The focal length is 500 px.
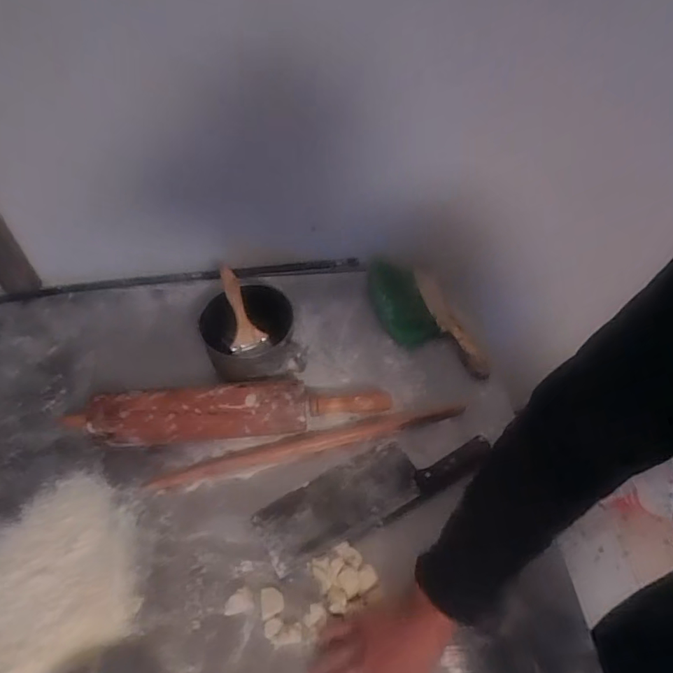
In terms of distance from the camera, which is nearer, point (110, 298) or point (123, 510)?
point (123, 510)

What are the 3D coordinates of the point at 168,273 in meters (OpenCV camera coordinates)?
(-0.337, -0.125, 1.011)

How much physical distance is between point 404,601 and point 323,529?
0.14 metres

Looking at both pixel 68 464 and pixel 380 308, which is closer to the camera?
pixel 68 464

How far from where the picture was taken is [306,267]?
102.6cm

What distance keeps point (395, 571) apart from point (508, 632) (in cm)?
15.3

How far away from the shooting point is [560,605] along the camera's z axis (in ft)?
2.00

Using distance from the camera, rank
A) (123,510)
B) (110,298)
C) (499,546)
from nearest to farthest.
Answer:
(499,546), (123,510), (110,298)

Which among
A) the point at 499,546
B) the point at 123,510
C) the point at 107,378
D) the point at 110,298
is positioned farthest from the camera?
the point at 110,298

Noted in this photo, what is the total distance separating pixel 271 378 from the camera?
808 millimetres

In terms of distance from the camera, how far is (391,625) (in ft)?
1.78

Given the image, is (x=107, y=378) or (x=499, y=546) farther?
(x=107, y=378)

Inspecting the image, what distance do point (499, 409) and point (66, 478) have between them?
65.5 cm

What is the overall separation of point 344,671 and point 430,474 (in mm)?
262

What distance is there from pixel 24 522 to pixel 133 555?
16.4 cm

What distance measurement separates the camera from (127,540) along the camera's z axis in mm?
663

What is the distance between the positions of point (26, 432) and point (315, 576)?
1.615 feet

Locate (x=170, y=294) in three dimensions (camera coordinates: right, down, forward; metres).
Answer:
(-0.321, -0.080, 0.975)

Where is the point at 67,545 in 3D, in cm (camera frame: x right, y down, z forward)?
(-34.8, 27.0, 65.4)

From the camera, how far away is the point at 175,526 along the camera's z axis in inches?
26.64

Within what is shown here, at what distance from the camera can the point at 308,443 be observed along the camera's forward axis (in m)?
0.75

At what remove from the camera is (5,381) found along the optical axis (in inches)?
32.63

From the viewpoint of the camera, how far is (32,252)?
0.91 metres
